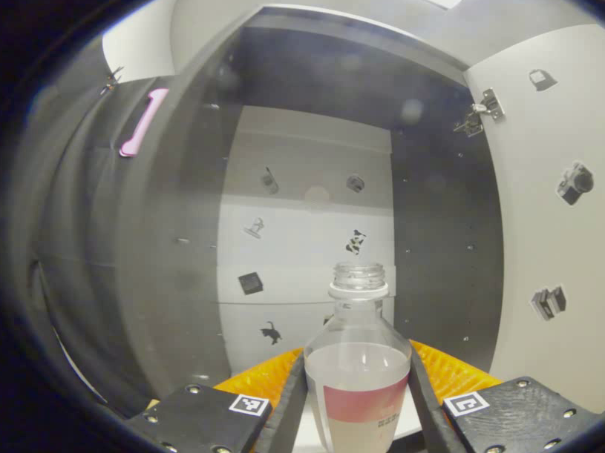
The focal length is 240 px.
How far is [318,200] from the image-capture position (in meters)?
0.477

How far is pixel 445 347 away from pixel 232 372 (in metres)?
0.409

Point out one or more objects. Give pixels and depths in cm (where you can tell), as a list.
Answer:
- cabinet (307,253): 45.2 cm
- clear bottle (358,371)

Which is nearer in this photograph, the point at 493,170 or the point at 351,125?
the point at 493,170

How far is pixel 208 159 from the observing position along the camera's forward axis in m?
0.288

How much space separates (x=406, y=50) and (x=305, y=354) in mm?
411

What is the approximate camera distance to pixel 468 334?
25.5cm

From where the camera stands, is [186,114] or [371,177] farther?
[371,177]

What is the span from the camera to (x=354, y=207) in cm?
48.9

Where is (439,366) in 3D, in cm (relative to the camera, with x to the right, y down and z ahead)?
(6.5, 8.4, 8.7)

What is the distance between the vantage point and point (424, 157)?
399 millimetres

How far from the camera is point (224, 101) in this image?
0.286m

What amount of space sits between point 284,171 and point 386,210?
0.797 feet

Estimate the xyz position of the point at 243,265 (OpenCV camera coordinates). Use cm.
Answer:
(-11.1, 8.1, 42.8)

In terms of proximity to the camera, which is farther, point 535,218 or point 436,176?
point 436,176

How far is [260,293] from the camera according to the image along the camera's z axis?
0.423 metres

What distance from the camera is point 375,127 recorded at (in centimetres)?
51.9

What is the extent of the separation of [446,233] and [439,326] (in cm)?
18.8
